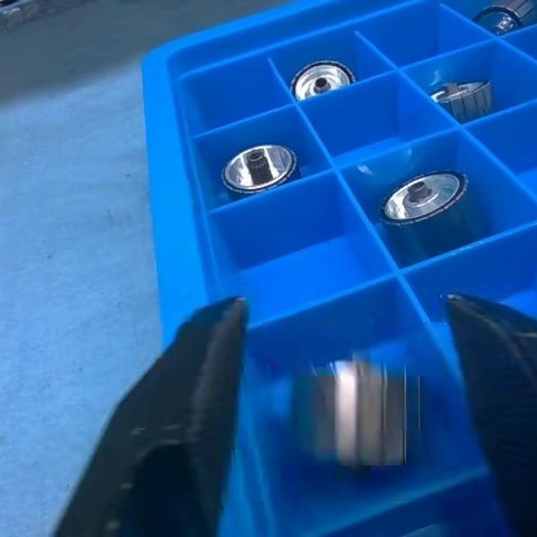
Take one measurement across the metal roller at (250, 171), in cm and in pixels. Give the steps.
True size ≈ 3.5 cm
Edges: (222, 181), (296, 156)
Size in the image = √((296 - 222)² + (181 - 156)²) = 78 px
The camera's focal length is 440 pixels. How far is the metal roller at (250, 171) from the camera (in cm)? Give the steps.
Distance from the camera = focal length × true size / size in the image = 440 × 3.5 / 78 = 19.7 cm
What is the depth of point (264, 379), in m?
0.143
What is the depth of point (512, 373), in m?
0.073
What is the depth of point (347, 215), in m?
0.177
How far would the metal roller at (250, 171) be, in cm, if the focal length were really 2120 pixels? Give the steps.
Distance from the camera = focal length × true size / size in the image = 2120 × 3.5 / 78 = 95.1 cm
